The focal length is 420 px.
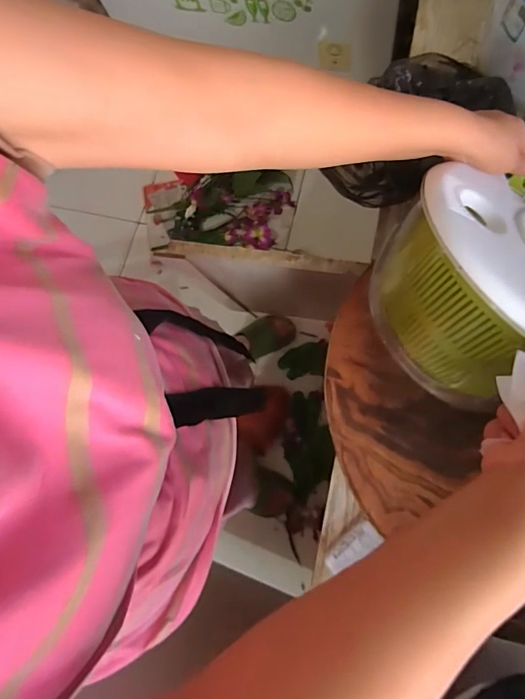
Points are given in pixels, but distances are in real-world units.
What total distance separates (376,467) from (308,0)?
3.809 ft

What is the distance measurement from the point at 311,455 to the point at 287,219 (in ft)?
2.34

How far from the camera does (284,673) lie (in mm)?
251

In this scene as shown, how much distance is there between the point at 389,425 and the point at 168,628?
0.28m

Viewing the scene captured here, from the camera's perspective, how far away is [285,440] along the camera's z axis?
1221 millimetres

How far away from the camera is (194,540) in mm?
434

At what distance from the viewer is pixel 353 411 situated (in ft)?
1.71

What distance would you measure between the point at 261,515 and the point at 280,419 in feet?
0.80

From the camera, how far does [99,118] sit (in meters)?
0.23

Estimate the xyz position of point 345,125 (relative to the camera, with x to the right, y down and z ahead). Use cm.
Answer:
(6.6, -18.0, 30.4)

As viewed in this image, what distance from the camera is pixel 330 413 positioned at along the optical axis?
52.3 centimetres

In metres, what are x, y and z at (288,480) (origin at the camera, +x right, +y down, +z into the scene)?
(0.083, 0.332, 1.240)

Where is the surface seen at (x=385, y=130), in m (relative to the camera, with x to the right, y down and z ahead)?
(0.103, -0.184, 0.314)

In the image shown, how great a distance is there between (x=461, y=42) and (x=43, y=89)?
71.5cm

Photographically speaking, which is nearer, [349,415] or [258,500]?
[349,415]

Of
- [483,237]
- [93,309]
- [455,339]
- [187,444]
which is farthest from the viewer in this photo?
[187,444]

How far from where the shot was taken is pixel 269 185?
1239 millimetres

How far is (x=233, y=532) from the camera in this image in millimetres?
1229

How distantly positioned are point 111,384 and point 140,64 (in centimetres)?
18.3

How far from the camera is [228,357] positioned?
1.917 feet

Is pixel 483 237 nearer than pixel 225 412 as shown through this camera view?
Yes

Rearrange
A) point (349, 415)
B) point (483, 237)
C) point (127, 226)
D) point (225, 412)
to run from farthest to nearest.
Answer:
point (127, 226) > point (349, 415) > point (225, 412) > point (483, 237)

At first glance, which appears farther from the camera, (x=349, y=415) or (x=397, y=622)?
(x=349, y=415)
